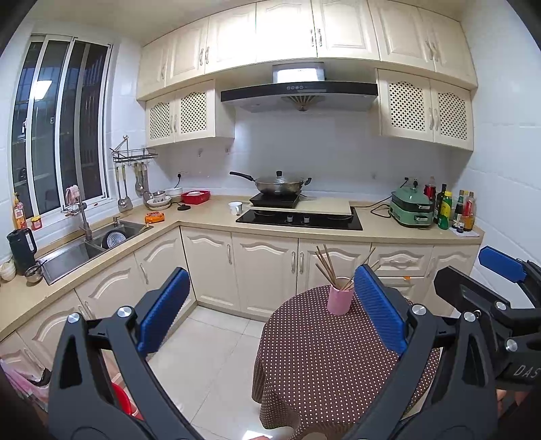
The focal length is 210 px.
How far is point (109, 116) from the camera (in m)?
1.113
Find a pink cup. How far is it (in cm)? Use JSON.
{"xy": [338, 303], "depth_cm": 58.3}
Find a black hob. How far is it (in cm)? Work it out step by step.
Position in the image: (256, 217)
Edge pixels: (245, 213), (358, 219)
Apparent span = sqrt((358 - 245)**2 + (219 - 213)**2) = 113 px
True span ~ 74.0 cm
Distance = focal length * true span / apparent span = 210 * 74.0 / 113 = 137.5 cm
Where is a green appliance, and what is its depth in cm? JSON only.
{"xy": [410, 208], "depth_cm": 101.6}
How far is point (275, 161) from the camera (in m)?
1.592
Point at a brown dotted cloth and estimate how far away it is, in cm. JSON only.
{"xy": [322, 367], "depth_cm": 40.7}
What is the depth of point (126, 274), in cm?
85.2
